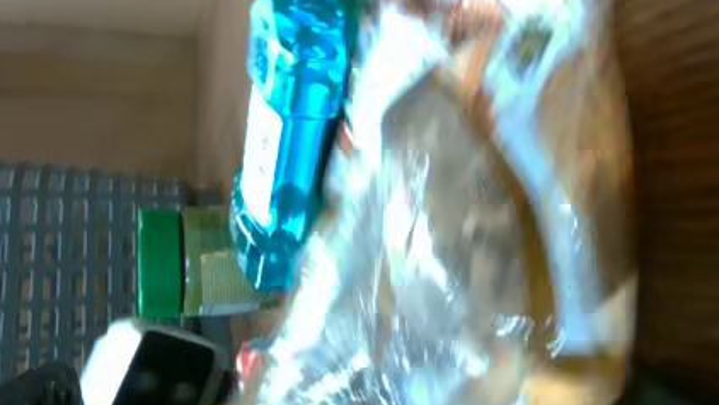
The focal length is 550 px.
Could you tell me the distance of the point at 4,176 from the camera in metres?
0.526

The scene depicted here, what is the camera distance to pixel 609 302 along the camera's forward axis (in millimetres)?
88

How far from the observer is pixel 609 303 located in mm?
88

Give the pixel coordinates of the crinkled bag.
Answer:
(472, 218)

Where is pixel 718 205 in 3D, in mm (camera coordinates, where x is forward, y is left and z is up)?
(83, -54, 0)

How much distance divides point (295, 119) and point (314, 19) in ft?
0.128

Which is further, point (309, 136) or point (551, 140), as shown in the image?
point (309, 136)

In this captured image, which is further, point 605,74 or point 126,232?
point 126,232

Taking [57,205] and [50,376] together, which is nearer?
[50,376]

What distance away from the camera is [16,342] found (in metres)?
0.488

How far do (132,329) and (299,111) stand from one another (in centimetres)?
11.5

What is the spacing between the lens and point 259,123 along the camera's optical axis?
23.4 centimetres

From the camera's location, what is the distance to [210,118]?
68.4 centimetres

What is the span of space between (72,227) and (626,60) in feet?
1.818

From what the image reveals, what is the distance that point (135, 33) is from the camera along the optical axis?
0.918 m

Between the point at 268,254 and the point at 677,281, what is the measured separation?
0.188 meters

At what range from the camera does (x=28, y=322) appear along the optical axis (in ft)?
1.631

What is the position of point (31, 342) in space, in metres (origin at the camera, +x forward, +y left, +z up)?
(0.493, 0.296, -0.126)
